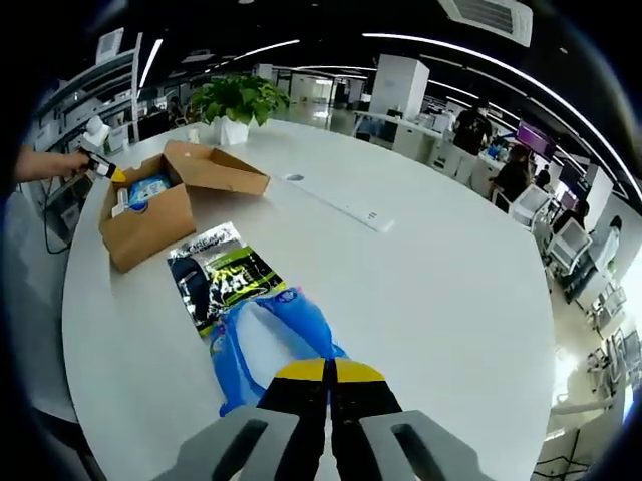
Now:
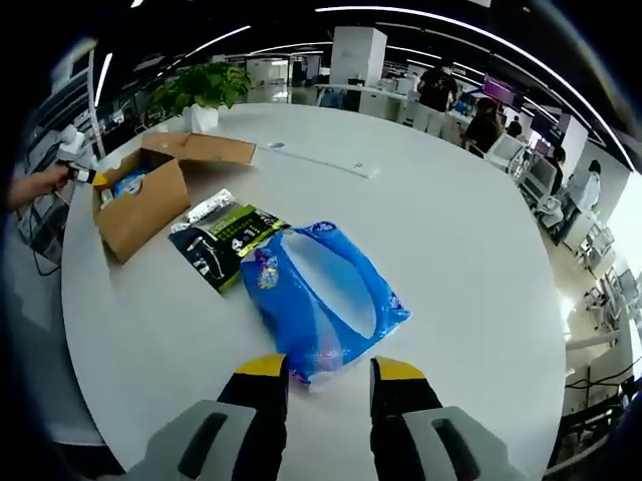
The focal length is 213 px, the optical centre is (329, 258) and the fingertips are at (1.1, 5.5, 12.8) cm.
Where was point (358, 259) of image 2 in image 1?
[314, 332]
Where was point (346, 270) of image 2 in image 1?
[299, 342]
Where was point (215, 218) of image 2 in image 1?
[214, 253]
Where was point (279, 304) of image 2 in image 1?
[223, 372]
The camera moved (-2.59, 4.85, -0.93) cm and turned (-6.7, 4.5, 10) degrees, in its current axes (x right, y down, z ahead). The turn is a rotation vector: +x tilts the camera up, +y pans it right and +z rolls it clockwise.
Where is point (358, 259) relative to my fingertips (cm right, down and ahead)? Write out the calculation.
Match in image 1: (314, 332)
Lens distortion: too large to triangulate
Depth ≈ 16.0 cm
Right of the camera = (x - centre x) · depth / focal length = (358 - 329) · 16.0 / 213 = 2.2 cm
Down from the camera = (y - centre y) · depth / focal length = (259 - 258) · 16.0 / 213 = 0.1 cm
Offset = (right, down, depth) - fingertips = (2.2, 0.1, 16.0) - (1.1, 5.5, 12.8) = (1.1, -5.4, 3.2) cm
Between the fingers? no
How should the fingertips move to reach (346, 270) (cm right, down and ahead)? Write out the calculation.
Match in image 1: (299, 342)
Lens distortion: too large to triangulate
Depth ≈ 15.4 cm
Right of the camera = (x - centre x) · depth / focal length = (346 - 329) · 15.4 / 213 = 1.2 cm
Down from the camera = (y - centre y) · depth / focal length = (270 - 258) · 15.4 / 213 = 0.9 cm
Offset = (right, down, depth) - fingertips = (1.2, 0.9, 15.4) - (1.1, 5.5, 12.8) = (0.1, -4.6, 2.6) cm
Between the fingers? no
